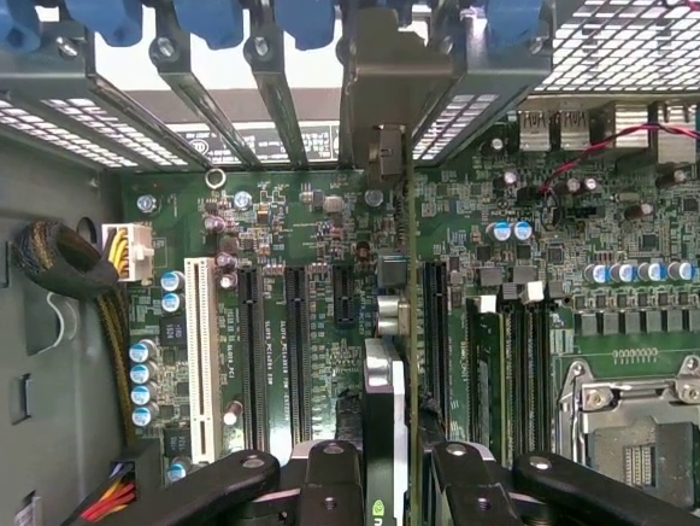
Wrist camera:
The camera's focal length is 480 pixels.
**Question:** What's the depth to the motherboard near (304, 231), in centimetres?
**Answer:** 21.3 cm

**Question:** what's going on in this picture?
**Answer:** a gripper with black fingers is inside an open computer case, around a card standing upright on a green circuit board.

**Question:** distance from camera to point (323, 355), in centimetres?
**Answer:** 21.3 cm

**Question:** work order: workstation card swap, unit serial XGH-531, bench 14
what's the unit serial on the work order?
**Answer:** XGH-531

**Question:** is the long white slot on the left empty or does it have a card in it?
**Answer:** it's empty

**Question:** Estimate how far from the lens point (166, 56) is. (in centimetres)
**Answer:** 10.3 cm

